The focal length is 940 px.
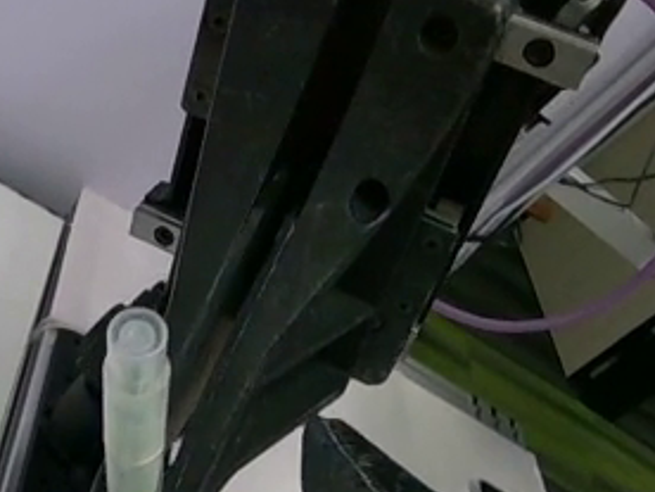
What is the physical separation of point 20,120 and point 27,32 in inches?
3.24

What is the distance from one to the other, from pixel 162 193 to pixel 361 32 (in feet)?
0.264

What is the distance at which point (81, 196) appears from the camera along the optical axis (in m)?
0.838

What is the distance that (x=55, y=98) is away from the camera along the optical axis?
794mm

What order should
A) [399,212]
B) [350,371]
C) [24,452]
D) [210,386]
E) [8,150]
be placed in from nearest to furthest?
1. [210,386]
2. [399,212]
3. [350,371]
4. [24,452]
5. [8,150]

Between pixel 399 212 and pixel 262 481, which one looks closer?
pixel 399 212

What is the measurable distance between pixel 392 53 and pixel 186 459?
0.286ft

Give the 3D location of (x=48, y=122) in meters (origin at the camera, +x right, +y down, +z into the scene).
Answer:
(-0.246, -0.110, 0.806)

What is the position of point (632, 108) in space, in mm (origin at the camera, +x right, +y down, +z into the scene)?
(238, -107, 805)

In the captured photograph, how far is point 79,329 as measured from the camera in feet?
2.343

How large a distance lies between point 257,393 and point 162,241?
73 millimetres

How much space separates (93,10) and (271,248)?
620 millimetres

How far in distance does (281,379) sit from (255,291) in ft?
0.116

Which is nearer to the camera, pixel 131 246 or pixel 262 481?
pixel 262 481

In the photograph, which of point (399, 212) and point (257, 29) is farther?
point (399, 212)

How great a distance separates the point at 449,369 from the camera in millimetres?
3134

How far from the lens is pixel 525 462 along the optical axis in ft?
3.575

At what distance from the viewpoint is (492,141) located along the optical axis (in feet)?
0.728

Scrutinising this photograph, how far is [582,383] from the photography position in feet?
12.343

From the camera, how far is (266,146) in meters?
0.190

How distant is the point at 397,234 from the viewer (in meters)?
0.214

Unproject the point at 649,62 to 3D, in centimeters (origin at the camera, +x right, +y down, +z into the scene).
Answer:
(24.7, -14.1, 79.8)

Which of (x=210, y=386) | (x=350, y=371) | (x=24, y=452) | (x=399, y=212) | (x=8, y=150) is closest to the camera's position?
(x=210, y=386)
